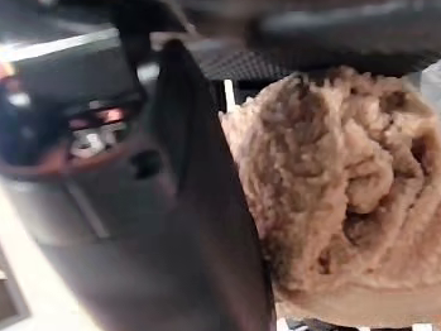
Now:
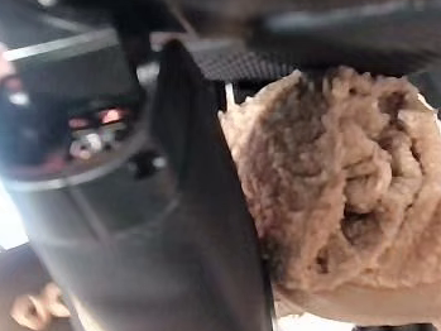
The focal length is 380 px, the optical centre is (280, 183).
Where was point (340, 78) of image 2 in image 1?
moved
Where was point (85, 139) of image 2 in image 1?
on the gripper
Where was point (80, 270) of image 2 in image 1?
on the gripper
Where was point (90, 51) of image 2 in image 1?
on the gripper
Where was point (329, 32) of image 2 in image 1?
on the gripper
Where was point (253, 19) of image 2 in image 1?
on the gripper
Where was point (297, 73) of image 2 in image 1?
on the gripper
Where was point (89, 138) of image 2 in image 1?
on the gripper
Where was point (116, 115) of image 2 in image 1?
on the gripper
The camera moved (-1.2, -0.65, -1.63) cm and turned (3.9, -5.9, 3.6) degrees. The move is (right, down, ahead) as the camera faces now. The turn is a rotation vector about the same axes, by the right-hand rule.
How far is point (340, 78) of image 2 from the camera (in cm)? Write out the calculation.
In image 1: it moved, so can't triangulate
Estimated depth ≈ 7.5 cm
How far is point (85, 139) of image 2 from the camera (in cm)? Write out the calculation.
In image 1: it moves with the camera, so can't triangulate
Estimated depth ≈ 5.1 cm
